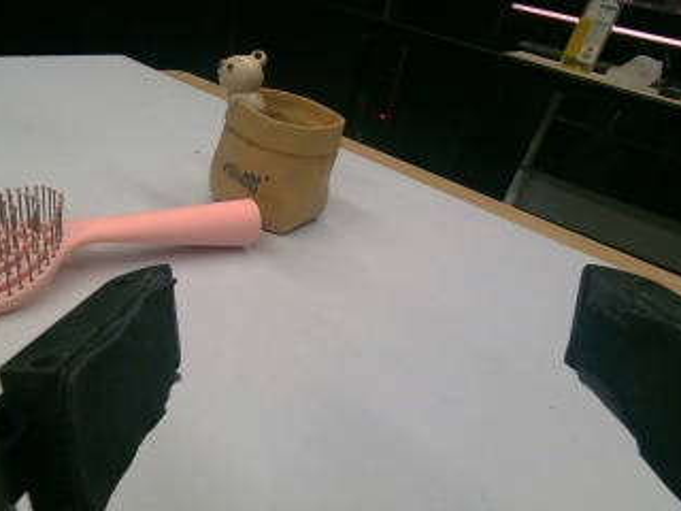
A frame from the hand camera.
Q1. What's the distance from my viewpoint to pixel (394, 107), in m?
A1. 1.940 m

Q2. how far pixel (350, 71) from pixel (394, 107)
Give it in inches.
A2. 9.3 in

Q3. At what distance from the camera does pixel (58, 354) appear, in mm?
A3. 60 mm

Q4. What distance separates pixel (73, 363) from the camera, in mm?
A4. 59 mm

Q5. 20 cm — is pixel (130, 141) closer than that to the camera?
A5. no

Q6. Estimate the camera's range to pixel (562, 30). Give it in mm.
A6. 1404 mm

